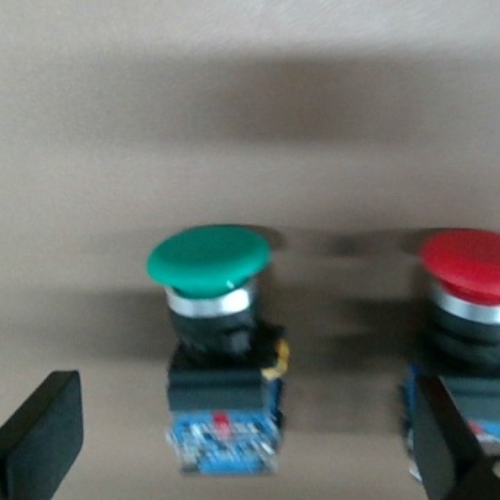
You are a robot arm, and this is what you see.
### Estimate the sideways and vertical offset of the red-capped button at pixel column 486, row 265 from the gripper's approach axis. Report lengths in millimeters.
It's 70 mm right and 34 mm up.

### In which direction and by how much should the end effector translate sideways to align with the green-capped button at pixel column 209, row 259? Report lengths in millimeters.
My estimate is 14 mm left.

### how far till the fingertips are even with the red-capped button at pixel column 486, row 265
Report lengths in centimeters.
Around 0.9 cm forward.

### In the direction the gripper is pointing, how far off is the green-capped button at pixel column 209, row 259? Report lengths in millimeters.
Roughly 17 mm.

